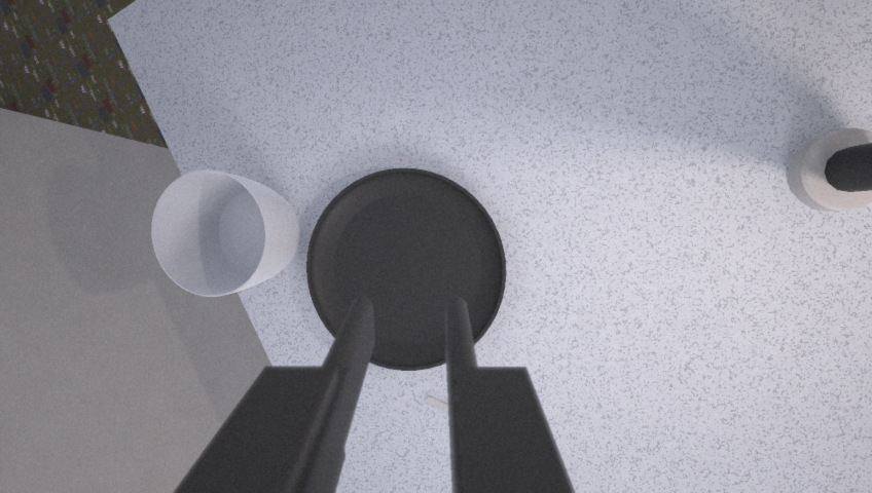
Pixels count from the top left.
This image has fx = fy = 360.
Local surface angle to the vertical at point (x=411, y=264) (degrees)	90
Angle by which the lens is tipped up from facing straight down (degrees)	8
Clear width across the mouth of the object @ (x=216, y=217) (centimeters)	14.4
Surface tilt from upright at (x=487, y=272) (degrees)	61
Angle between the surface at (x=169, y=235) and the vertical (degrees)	2
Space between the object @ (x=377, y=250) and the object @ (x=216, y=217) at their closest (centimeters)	1.9
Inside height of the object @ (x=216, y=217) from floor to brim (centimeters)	9.2
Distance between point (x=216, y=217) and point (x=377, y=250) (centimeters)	23.7
